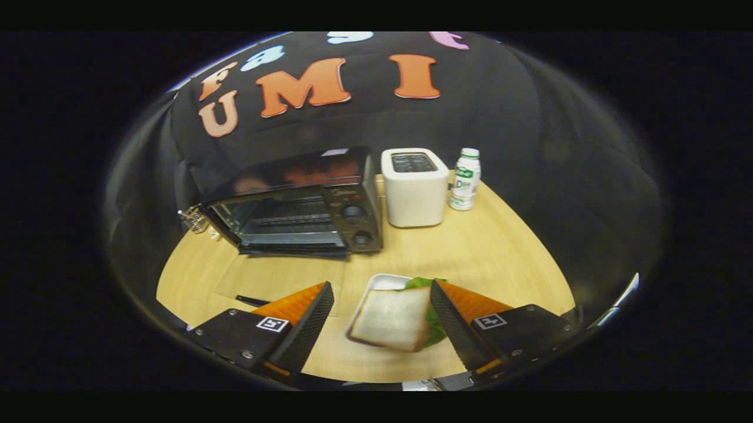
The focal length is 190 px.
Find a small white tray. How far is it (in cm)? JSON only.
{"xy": [383, 281], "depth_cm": 30.8}
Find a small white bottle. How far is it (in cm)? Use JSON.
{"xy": [465, 178], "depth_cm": 39.2}
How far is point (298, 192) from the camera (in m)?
0.251
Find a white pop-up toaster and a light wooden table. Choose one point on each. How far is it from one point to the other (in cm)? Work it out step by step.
White pop-up toaster: pixel (415, 188), depth ≈ 33.6 cm
Light wooden table: pixel (482, 258), depth ≈ 33.5 cm
Difference in the image plane ≈ 20.6 cm
Depth difference = 33.6 − 33.5 = 0.1 cm
Distance = √(difference in the image plane² + depth difference²) = √(20.6² + 0.1²) = 20.6 cm
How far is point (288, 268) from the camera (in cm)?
36.6
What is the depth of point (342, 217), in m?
0.278
